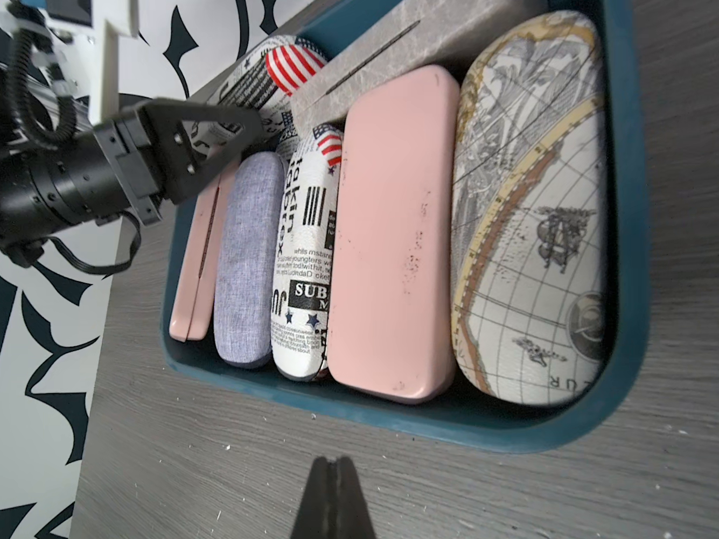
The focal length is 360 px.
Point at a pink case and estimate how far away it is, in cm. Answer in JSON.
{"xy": [389, 348], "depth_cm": 18.3}
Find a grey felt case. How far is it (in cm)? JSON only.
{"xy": [245, 254], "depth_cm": 27.8}
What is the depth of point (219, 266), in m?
0.30
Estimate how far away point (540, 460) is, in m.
0.19
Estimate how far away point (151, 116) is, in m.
0.24
